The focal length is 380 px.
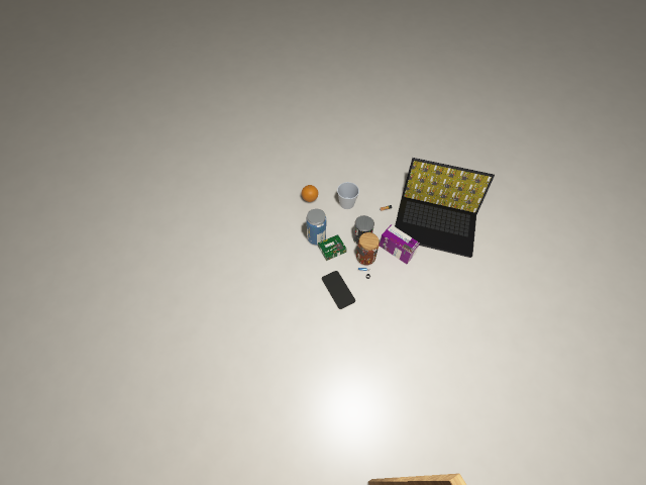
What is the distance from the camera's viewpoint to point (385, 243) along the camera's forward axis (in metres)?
1.473

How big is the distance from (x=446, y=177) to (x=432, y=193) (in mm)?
93

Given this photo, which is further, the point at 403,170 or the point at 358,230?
the point at 403,170

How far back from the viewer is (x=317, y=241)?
1.493 meters

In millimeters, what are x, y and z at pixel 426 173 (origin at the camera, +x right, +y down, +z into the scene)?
(412, -275, 1525)

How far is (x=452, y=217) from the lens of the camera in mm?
1577

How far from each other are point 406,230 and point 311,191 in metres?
0.418

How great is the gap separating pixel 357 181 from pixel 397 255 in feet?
1.343

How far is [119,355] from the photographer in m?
1.285

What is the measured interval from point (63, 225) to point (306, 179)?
3.335 ft

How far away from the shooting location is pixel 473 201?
61.01 inches

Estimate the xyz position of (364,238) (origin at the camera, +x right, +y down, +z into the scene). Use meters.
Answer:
(0.152, -0.013, 1.389)

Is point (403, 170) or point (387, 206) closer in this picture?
point (387, 206)

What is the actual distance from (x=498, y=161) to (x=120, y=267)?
1673 mm

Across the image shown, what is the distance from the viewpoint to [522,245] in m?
1.524

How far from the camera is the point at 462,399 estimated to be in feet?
3.992

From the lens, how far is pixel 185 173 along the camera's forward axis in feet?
5.626

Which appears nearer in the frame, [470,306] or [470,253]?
[470,306]

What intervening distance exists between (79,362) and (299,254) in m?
0.829

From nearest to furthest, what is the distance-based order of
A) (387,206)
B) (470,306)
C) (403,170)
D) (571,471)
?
(571,471) → (470,306) → (387,206) → (403,170)

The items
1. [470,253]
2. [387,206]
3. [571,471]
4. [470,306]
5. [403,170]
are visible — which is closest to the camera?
[571,471]

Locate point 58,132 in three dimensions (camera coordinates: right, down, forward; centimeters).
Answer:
(-127.6, -52.8, 184.7)

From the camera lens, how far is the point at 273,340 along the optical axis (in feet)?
4.316
